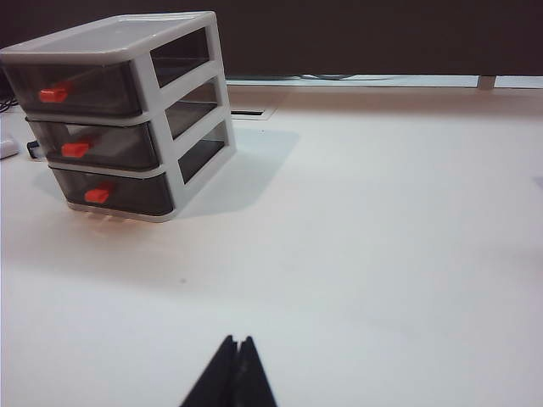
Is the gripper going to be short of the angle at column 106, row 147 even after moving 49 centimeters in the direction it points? no
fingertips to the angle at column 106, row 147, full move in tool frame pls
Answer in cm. left by 14.5, down by 5.4, forward by 24.9
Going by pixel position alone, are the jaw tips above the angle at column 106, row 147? no
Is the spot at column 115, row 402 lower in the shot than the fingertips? yes
